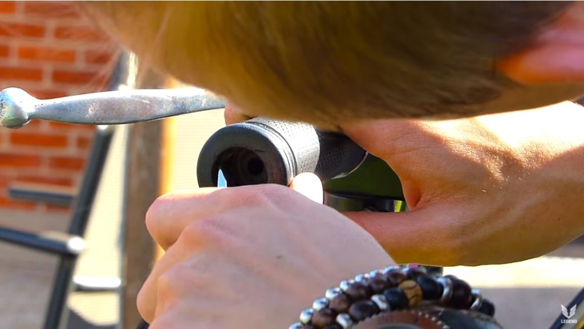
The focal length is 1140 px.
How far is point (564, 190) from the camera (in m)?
1.592
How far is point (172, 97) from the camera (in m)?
1.349
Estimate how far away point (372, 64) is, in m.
0.912
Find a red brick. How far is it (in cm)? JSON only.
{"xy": [45, 180], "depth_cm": 403.8}
